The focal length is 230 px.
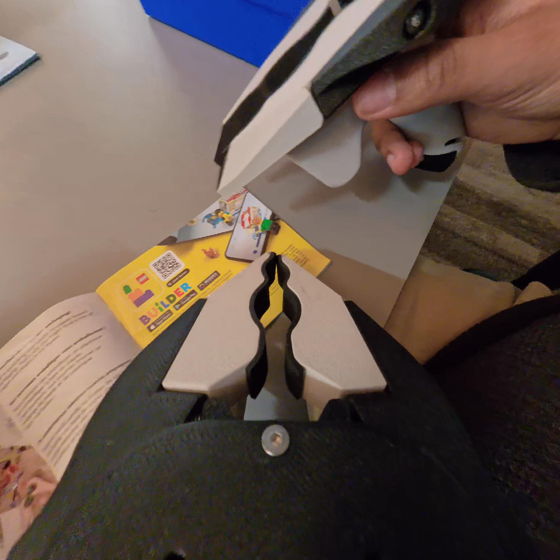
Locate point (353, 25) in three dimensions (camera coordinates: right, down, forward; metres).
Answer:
(0.026, -0.091, 0.083)

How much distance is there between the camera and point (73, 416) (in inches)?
4.59

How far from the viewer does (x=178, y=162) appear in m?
0.208

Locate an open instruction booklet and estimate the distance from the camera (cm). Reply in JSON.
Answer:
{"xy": [181, 281], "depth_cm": 17.1}

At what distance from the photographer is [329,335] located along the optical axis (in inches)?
3.17

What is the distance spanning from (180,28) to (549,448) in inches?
17.78

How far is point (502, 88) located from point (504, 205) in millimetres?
1305

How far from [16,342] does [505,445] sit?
265mm

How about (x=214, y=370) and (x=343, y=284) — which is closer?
(x=214, y=370)

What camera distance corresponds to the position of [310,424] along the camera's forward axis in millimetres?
53

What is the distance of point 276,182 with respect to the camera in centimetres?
20.2

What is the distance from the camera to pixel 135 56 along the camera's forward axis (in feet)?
0.823

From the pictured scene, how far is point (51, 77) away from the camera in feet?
0.786

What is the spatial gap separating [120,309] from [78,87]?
0.801 feet

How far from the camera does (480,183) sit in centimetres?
105.7

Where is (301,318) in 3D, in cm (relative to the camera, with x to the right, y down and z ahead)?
(0.8, 1.5, 8.7)

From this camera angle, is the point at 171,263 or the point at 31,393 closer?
the point at 31,393

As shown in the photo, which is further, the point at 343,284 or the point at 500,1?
the point at 343,284
